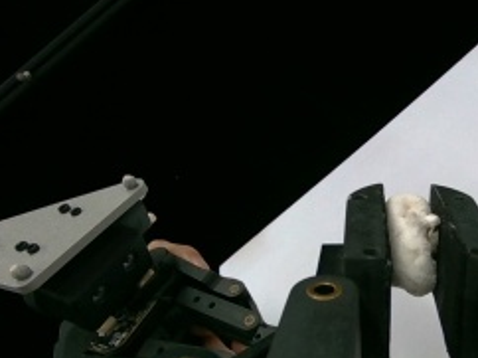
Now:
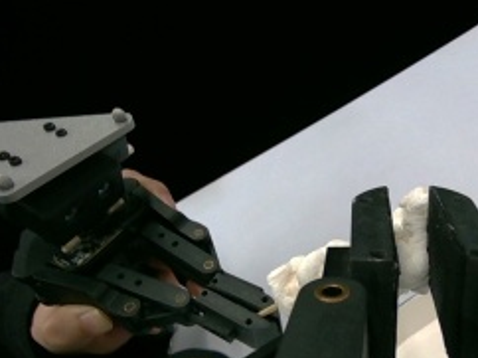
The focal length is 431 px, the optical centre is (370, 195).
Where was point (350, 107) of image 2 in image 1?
[382, 133]
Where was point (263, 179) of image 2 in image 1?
[305, 223]
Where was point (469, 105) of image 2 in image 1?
out of view
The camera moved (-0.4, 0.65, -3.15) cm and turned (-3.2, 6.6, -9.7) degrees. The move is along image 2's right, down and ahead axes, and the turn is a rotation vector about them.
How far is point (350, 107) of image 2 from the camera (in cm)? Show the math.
Match in image 1: (382, 133)
Lens distortion: small
With the camera's turn undone = (382, 133) rotated by (3.2, -6.6, 9.7) degrees = (345, 107)
Shift in x = 345 − 350 = -5 px, too small to triangulate
Depth by eye ≈ 53.5 cm
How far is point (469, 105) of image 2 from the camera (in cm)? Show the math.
Match in image 1: out of view, so can't triangulate
Depth by eye ≈ 41.3 cm
